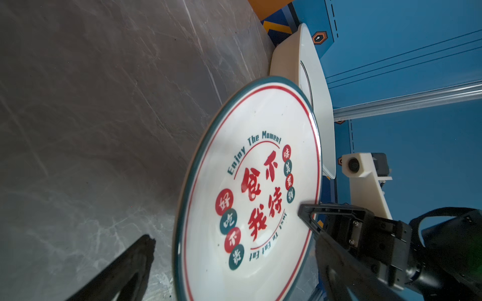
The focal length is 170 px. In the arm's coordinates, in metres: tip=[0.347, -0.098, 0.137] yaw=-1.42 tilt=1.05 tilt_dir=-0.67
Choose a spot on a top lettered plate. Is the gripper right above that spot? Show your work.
Top lettered plate: pixel (240, 247)
Where the gripper would land: (209, 238)
Offset right in the image ≈ 0.040 m
Offset up in the image ≈ -0.016 m
Image right, in the arm's axes = (cos(yaw), sin(yaw)) = (cos(-1.42), sin(-1.42)) = (0.150, -0.989)
Image up, in the arm's axes = (-sin(yaw), cos(yaw)) = (0.989, 0.150)
Move = offset right × image right + offset up × image up = 0.040 × (0.150, -0.989) + (-0.016) × (0.989, 0.150) = (-0.010, -0.042) m
Goal = tip + move = (0.347, -0.098) + (-0.010, -0.042) = (0.337, -0.140) m
Distance to move = √((-0.010)² + (-0.042)²) = 0.043 m
Lined up (within 0.02 m)? 0.043 ≥ 0.02, so no
